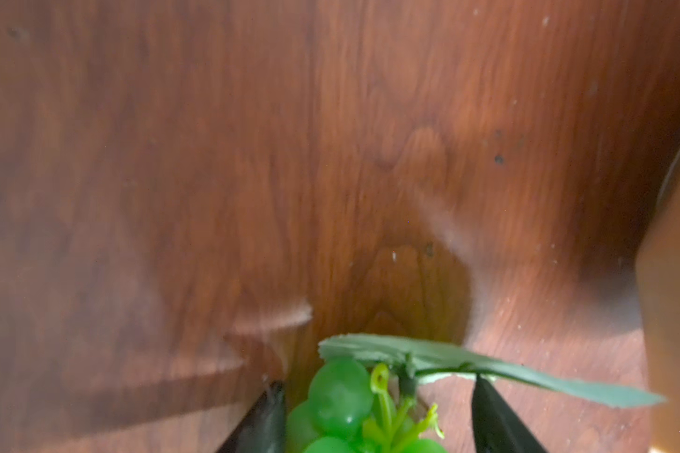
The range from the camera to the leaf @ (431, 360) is 10 cm.
